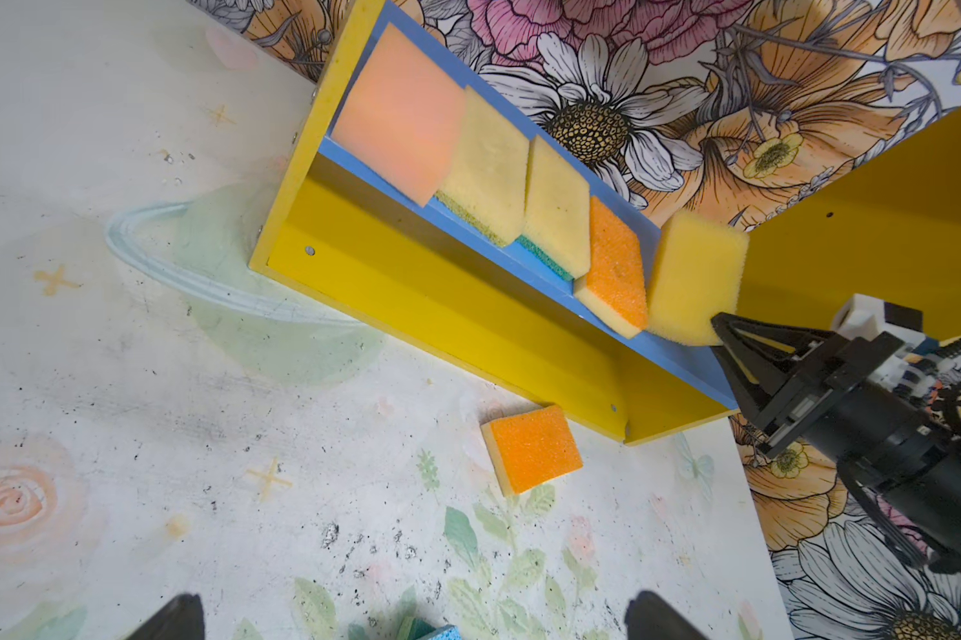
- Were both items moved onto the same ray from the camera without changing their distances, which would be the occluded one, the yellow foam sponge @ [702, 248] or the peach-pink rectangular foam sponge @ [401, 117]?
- The yellow foam sponge.
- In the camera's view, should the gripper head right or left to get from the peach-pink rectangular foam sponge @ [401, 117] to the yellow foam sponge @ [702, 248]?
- Right.
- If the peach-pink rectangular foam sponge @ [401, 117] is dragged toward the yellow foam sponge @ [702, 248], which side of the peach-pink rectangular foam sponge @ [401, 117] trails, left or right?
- Left.
